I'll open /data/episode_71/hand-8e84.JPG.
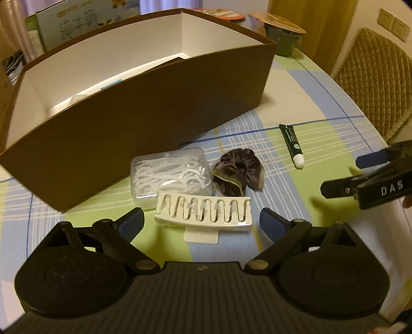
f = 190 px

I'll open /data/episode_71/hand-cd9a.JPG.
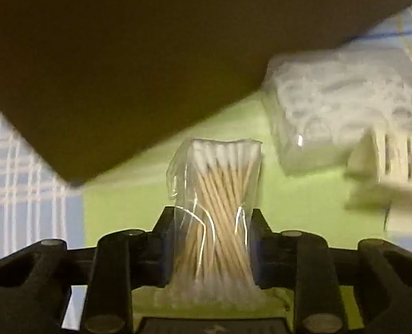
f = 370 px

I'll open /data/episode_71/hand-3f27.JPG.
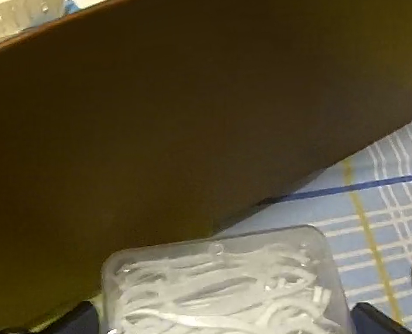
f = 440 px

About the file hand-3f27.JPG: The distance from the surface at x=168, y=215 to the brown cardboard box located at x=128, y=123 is 5.4 cm.
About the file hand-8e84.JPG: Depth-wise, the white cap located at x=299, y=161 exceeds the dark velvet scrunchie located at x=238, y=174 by 4.5 cm.
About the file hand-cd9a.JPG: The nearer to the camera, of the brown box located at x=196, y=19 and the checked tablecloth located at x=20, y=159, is the brown box.
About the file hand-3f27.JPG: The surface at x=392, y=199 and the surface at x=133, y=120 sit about 14.4 cm from each other.
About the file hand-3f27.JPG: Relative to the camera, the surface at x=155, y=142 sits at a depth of 12.2 cm.
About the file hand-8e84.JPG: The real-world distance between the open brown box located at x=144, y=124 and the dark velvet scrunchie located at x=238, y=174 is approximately 10.6 cm.
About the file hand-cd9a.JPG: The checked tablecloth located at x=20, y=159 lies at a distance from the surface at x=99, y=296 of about 14.4 cm.
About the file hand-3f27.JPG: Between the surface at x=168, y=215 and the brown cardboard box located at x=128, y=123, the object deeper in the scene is the surface at x=168, y=215.
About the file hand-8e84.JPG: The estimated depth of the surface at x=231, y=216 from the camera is 15.8 cm.
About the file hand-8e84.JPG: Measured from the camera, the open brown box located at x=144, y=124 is 18.2 cm away.
